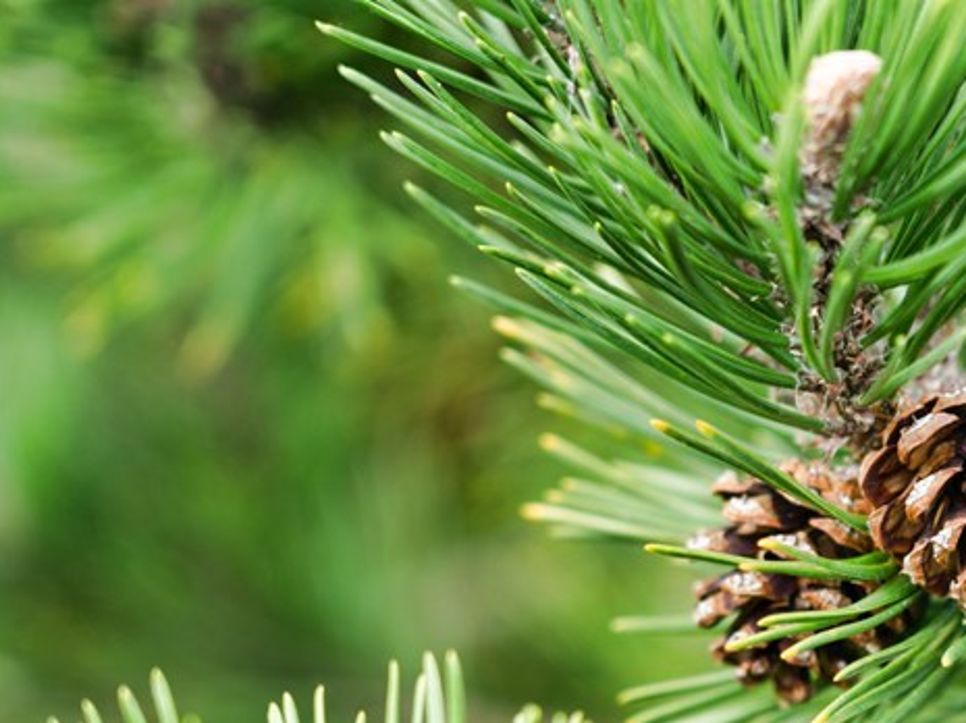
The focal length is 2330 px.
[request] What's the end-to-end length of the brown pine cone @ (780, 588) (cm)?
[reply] 3.8 centimeters
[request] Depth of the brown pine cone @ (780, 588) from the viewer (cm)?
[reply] 36.7 centimeters
